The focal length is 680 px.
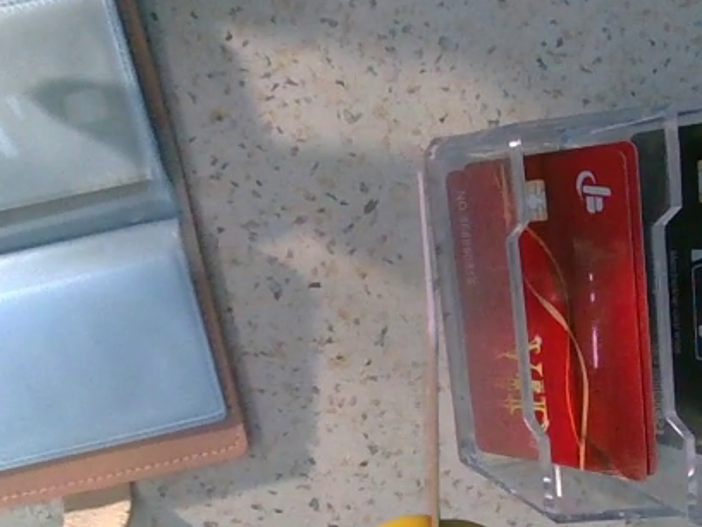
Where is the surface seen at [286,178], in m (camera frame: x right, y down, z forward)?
(-0.019, -0.025, 0.207)

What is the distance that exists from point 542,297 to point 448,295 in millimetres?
40

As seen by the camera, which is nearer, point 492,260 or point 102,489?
point 492,260

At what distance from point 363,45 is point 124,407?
0.420ft

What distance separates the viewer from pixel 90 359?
0.669 feet

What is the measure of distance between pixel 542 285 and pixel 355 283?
6.2cm

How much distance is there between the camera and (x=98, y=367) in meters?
0.204

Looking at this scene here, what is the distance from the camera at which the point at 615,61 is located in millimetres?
200

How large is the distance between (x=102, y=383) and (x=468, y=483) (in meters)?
0.117

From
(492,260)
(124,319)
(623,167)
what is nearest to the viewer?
(623,167)

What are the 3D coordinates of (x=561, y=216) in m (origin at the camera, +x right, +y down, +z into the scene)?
(0.053, -0.012, 0.166)

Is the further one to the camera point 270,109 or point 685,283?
point 270,109

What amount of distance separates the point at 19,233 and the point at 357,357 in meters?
0.102

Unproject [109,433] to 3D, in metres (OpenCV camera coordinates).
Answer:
(-0.072, 0.051, 0.207)

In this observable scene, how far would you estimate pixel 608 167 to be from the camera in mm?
156

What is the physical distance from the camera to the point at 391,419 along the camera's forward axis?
8.41 inches

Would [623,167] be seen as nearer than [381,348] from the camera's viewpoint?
Yes

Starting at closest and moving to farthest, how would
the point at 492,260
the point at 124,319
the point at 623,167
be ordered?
the point at 623,167 < the point at 492,260 < the point at 124,319

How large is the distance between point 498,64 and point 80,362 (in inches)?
5.95

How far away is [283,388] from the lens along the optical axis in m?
0.214

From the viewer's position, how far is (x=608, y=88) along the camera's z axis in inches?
7.90

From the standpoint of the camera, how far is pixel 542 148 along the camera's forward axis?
17.0 centimetres

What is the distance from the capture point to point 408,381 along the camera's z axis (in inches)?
8.35
